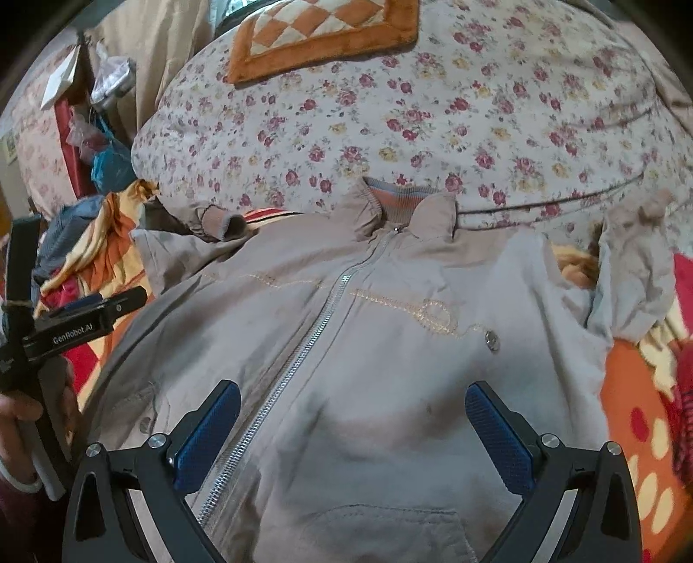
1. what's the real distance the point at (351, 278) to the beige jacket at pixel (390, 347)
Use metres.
around 0.090 m
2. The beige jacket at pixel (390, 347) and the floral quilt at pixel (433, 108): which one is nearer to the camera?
the beige jacket
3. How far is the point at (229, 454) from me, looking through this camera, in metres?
around 0.128 m
